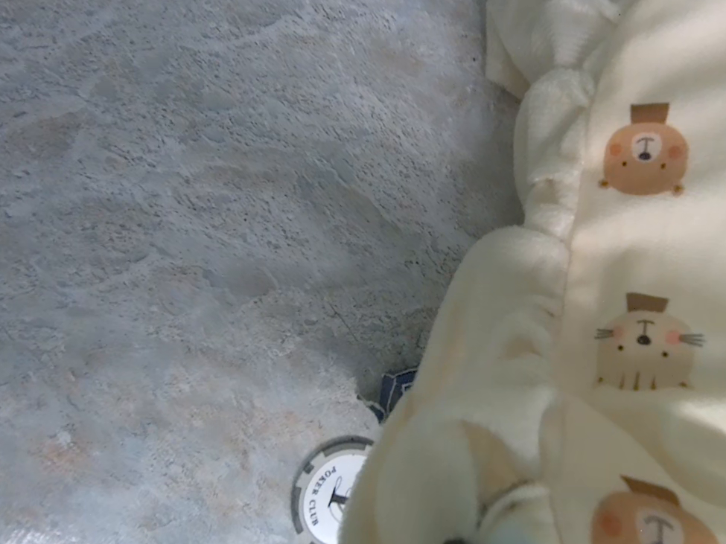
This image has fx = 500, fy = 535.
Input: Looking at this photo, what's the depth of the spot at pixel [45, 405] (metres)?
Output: 0.189 m
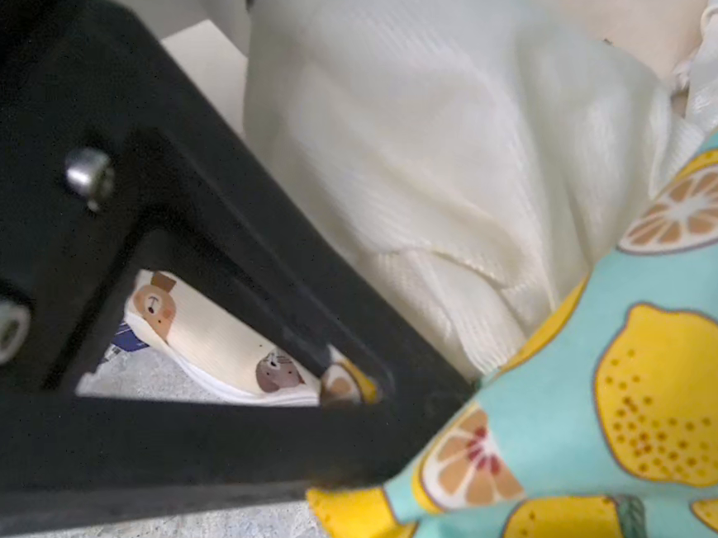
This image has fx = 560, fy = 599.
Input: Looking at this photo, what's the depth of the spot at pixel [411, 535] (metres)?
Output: 0.069 m
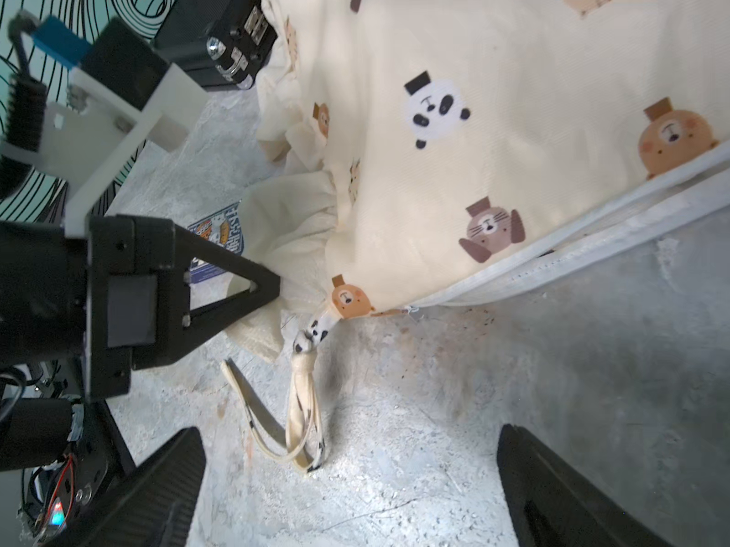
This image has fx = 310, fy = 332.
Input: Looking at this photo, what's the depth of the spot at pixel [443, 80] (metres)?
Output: 0.153 m
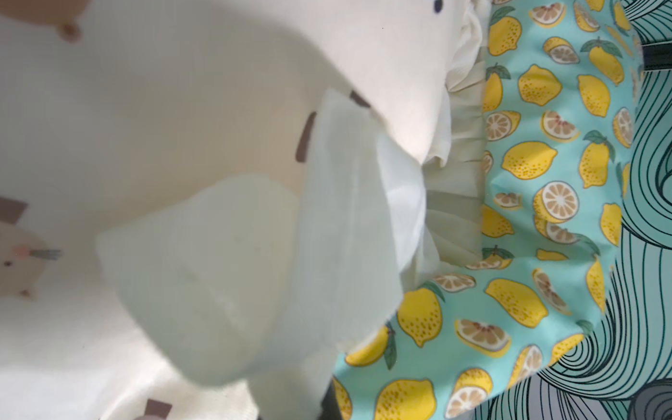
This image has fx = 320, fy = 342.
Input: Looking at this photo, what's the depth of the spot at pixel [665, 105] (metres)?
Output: 0.606 m
